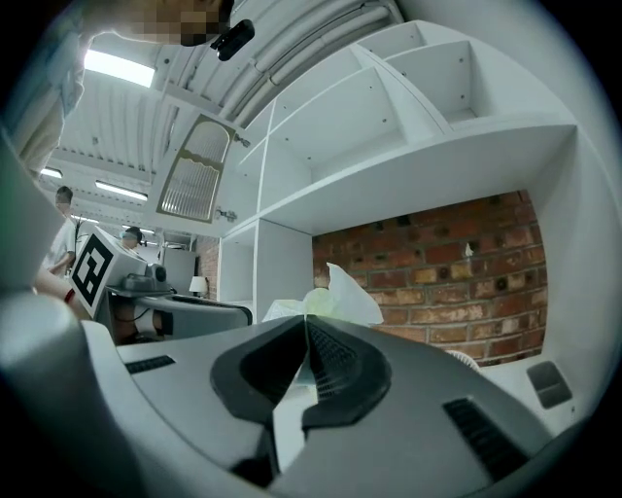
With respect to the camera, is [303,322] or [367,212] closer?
[303,322]

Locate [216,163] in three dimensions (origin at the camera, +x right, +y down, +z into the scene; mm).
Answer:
(-416, -364, 550)

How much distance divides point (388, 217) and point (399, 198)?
105 millimetres

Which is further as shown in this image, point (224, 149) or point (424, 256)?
point (224, 149)

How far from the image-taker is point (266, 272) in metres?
0.36

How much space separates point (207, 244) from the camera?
1807mm

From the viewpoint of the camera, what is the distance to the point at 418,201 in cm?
28.4

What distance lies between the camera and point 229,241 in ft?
1.73

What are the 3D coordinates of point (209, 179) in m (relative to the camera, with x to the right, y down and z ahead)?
(-0.420, -0.276, 0.523)

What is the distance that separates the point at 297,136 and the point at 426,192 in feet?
1.46

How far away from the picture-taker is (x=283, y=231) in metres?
0.43

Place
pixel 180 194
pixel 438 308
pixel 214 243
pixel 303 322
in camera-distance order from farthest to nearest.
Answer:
1. pixel 214 243
2. pixel 180 194
3. pixel 438 308
4. pixel 303 322

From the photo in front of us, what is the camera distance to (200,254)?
6.611 ft

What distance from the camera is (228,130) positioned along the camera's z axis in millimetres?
602

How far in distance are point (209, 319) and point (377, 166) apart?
276 mm

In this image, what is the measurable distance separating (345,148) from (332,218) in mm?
336

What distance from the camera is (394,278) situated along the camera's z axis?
1.346ft

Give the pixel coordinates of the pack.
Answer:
(342, 295)
